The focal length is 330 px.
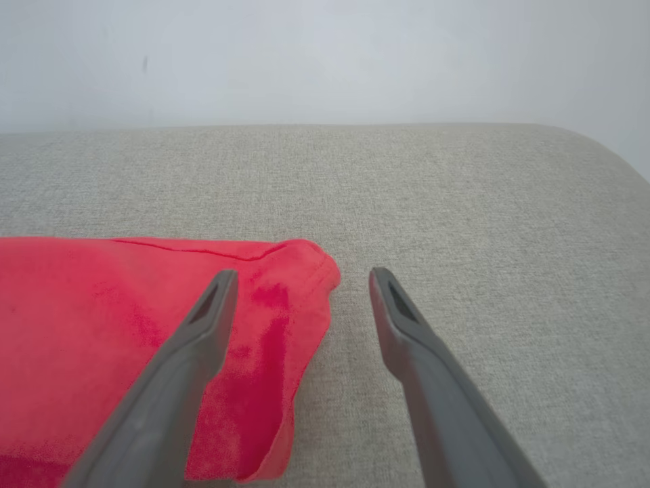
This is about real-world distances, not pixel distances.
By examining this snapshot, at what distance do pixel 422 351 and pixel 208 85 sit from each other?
0.432 meters

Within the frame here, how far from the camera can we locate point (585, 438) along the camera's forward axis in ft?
0.448

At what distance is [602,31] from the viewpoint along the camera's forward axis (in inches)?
15.82

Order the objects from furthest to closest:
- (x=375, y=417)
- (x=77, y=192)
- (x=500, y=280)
1. (x=77, y=192)
2. (x=500, y=280)
3. (x=375, y=417)

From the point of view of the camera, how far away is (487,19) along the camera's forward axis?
1.271 ft

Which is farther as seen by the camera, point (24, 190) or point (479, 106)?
point (479, 106)

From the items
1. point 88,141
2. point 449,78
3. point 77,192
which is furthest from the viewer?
point 449,78

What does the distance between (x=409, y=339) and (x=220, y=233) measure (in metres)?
0.146

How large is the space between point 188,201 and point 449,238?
167 millimetres

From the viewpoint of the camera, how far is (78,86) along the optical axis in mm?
394

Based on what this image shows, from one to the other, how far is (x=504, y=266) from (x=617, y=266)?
78 millimetres

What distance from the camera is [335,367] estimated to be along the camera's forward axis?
148 millimetres

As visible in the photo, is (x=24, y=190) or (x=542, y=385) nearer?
(x=542, y=385)

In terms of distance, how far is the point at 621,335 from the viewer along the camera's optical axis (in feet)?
0.564

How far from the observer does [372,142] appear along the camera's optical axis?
282 millimetres

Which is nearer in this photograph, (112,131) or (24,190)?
(24,190)

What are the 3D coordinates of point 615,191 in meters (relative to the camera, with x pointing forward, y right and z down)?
(0.263, 0.229, -0.041)

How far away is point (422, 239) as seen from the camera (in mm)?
204

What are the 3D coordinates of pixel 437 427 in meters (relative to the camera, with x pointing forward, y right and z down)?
(0.060, 0.021, 0.034)

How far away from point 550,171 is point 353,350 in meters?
0.230

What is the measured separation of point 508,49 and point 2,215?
522 mm

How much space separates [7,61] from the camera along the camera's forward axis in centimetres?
36.4

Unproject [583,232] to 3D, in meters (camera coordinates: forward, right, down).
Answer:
(0.223, 0.173, -0.008)
